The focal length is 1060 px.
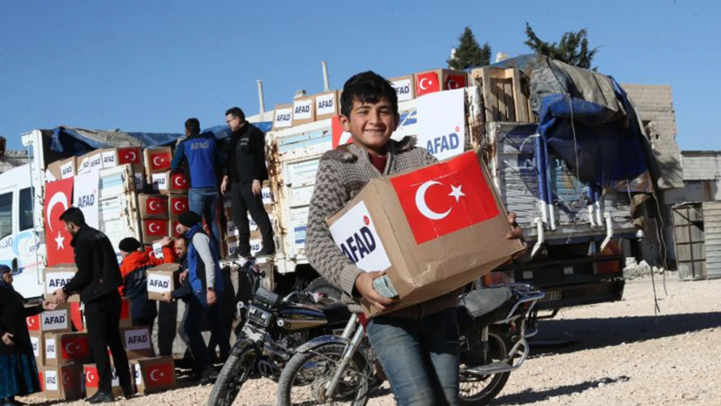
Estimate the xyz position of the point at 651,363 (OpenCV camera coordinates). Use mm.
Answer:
(2633, 1450, 9562)

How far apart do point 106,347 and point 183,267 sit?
1.62m

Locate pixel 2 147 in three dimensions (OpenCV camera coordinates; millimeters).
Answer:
(-7031, -1084, 20766)

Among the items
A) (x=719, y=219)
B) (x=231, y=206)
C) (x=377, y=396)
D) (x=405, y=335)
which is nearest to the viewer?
(x=405, y=335)

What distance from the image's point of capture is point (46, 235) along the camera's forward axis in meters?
15.0

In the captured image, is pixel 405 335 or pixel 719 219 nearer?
pixel 405 335

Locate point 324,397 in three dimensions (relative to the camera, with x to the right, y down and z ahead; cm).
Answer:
(-24, 129, 702)

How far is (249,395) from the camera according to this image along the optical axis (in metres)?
9.71

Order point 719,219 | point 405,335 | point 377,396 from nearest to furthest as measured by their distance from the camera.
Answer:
point 405,335 < point 377,396 < point 719,219

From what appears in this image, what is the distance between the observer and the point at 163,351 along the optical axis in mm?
11766

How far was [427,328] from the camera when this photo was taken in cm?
380

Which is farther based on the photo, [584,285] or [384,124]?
[584,285]

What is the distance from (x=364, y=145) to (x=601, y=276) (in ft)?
27.5

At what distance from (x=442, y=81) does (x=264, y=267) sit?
289 cm

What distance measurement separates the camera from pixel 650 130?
12.1 m

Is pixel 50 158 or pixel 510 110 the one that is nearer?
pixel 510 110

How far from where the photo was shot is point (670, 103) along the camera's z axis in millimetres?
13766

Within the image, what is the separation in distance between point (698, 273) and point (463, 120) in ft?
61.0

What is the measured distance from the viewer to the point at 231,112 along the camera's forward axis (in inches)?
495

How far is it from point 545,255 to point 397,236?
25.2 ft

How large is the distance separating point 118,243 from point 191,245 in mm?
2938

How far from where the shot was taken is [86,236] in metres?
10.3

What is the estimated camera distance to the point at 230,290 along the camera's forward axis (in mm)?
11797
